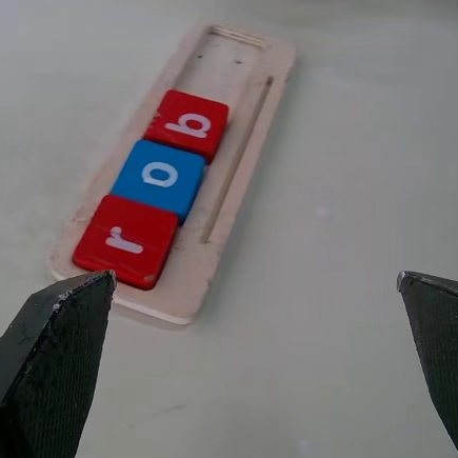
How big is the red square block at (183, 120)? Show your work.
True span ~ 3.1 cm
Edge pixels: (158, 111), (221, 135)
Span in the image = sqrt((221 - 158)**2 + (135 - 111)**2) = 67 px
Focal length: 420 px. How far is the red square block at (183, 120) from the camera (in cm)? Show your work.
Depth = focal length * true span / span in the image = 420 * 3.1 / 67 = 19.4 cm
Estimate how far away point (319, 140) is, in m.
0.203
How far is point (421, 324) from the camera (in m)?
0.092
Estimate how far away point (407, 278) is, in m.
0.096
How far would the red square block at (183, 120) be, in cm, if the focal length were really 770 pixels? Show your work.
Depth = focal length * true span / span in the image = 770 * 3.1 / 67 = 35.6 cm
